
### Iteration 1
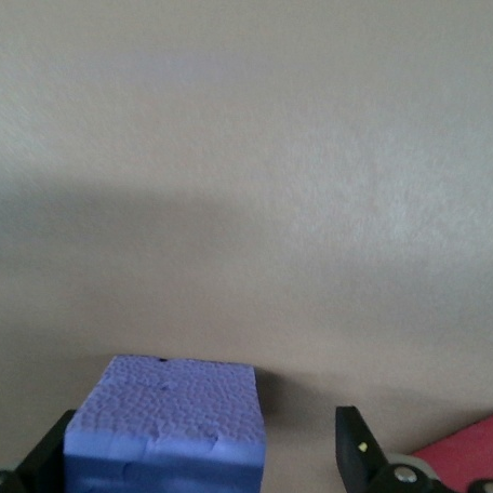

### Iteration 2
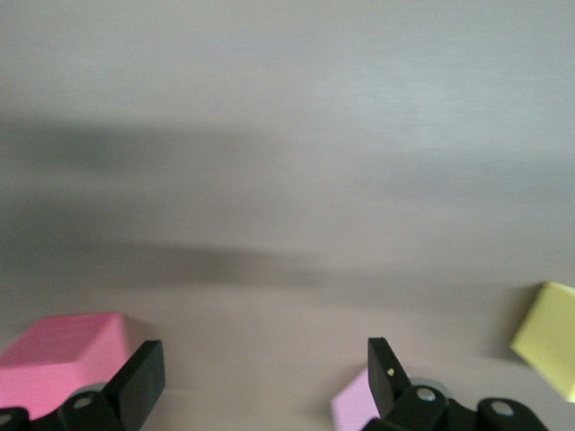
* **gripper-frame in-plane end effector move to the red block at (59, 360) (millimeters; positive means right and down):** -131, 34
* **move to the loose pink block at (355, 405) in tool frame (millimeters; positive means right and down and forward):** 64, 104, 101
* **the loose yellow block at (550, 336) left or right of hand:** right
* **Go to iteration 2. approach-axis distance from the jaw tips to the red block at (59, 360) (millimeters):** 46
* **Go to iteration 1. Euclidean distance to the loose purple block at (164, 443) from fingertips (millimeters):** 48
